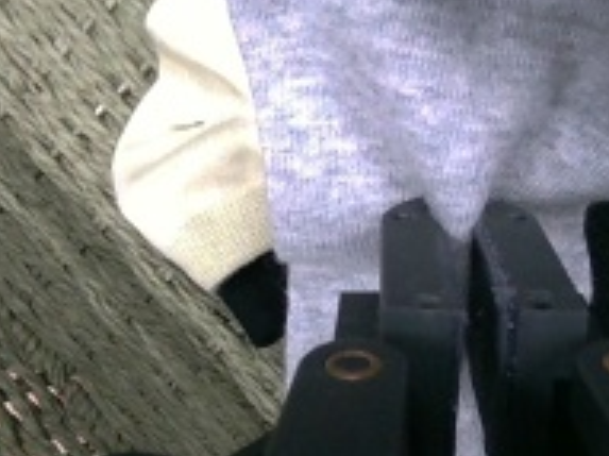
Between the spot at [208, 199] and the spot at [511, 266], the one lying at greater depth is the spot at [208, 199].
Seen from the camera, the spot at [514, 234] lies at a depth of 3.8 in.
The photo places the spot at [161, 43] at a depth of 7.4 in.
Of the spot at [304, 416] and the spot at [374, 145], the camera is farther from the spot at [374, 145].
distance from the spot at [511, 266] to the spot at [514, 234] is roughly 0.4 in
